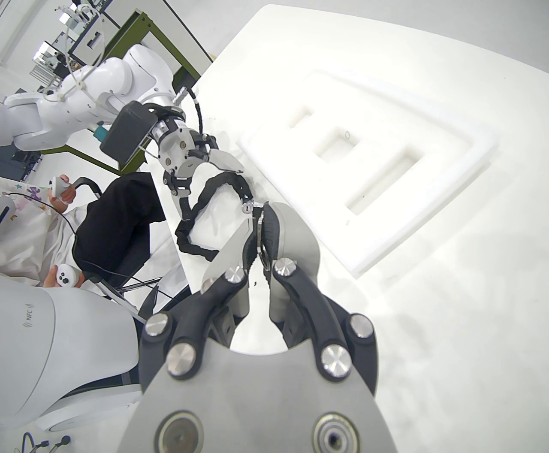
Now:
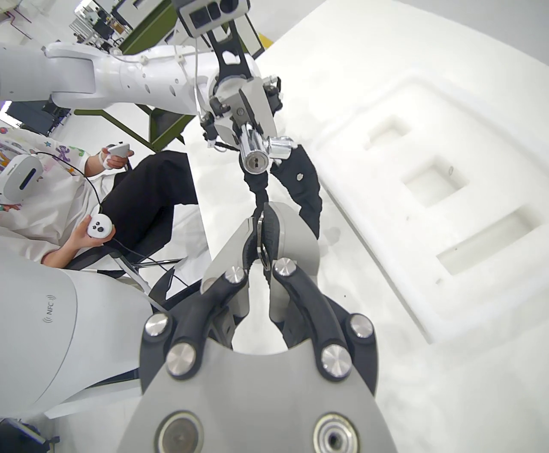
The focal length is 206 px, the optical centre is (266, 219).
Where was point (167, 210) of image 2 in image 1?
[142, 228]
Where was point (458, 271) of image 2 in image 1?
[362, 212]
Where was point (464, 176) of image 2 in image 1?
[359, 138]
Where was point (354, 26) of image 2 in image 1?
[275, 36]
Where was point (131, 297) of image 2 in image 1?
[110, 308]
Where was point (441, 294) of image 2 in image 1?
[351, 233]
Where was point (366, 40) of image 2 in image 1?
[285, 45]
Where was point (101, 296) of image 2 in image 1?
[78, 306]
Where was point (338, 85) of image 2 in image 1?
[266, 87]
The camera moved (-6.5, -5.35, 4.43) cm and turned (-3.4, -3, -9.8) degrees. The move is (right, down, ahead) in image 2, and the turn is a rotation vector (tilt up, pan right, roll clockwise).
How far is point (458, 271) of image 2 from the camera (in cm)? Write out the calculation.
In image 1: (362, 212)
Lens distortion: too large to triangulate
Depth by eye ≈ 19.2 cm
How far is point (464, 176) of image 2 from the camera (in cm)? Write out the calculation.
In image 1: (359, 138)
Lens distortion: too large to triangulate
Depth by eye ≈ 21.4 cm
